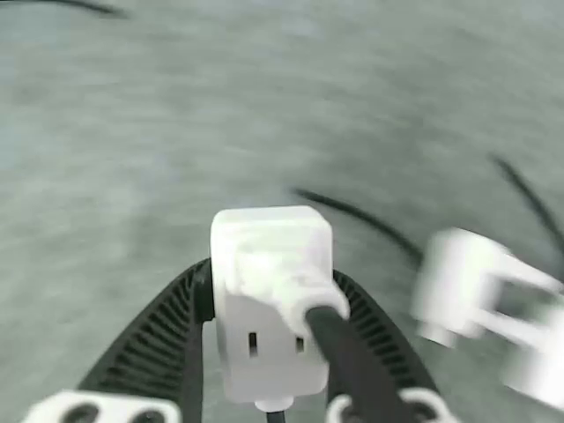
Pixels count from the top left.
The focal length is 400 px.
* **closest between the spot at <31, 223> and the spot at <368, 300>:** The spot at <368, 300>
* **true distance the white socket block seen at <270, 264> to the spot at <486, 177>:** 17 cm
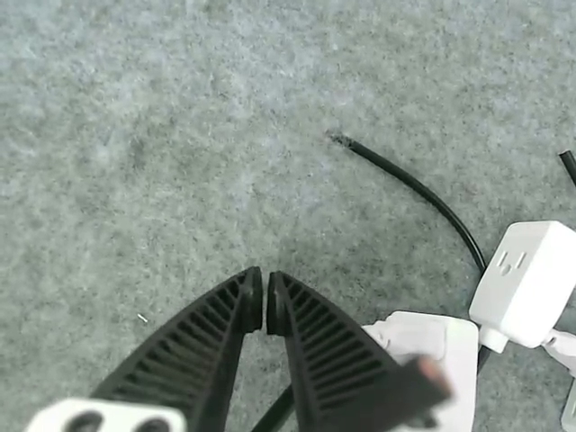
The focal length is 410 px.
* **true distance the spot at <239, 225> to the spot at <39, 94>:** 10 cm
